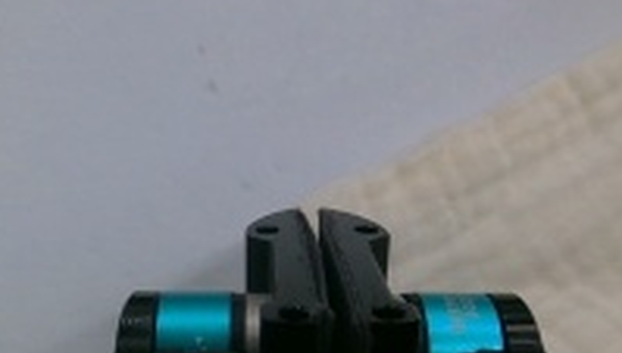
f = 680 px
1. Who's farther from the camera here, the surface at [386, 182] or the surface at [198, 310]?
surface at [386, 182]
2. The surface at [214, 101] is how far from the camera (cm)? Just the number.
16
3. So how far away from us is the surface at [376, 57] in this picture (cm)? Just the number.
18
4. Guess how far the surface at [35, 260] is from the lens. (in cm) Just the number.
13
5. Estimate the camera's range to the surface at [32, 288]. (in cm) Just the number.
13
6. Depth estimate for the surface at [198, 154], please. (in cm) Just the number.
15
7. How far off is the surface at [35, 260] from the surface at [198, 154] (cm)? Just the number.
4
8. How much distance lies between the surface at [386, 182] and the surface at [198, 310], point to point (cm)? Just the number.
8
